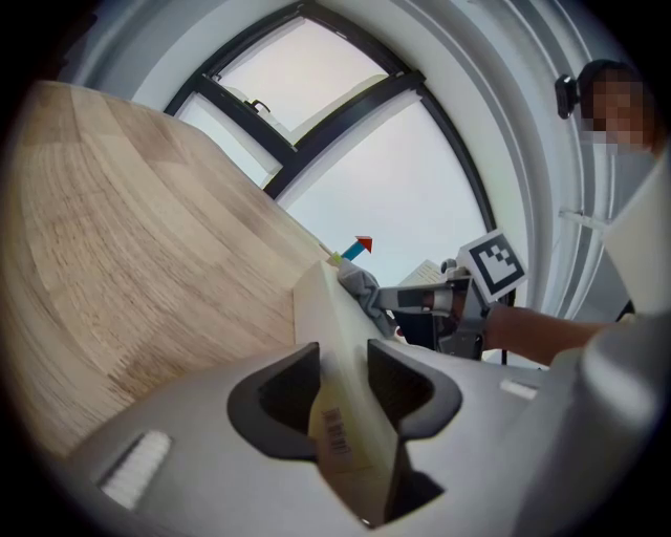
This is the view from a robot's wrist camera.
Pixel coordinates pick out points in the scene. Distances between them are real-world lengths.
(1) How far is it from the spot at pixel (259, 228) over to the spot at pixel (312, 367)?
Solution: 238 mm.
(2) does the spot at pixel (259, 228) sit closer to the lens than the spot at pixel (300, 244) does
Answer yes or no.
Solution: Yes.
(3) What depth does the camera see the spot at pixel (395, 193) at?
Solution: 824 mm.
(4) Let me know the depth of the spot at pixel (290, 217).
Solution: 479 mm.
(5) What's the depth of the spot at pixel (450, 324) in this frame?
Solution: 165 mm.
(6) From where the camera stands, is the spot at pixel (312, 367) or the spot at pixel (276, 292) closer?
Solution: The spot at pixel (312, 367).
